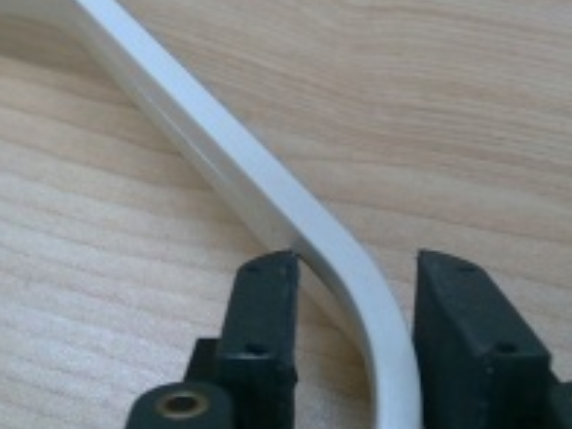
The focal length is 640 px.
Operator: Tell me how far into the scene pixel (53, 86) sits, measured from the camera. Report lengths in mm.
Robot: Around 162 mm.
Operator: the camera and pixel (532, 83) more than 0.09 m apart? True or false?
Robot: True.
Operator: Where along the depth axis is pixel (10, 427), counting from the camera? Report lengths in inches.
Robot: It's roughly 5 in from the lens.
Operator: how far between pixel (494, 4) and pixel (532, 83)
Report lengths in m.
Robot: Just about 0.03 m.
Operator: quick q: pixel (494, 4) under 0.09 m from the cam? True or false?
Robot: False.
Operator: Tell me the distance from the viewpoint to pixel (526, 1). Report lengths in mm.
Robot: 175 mm from the camera.
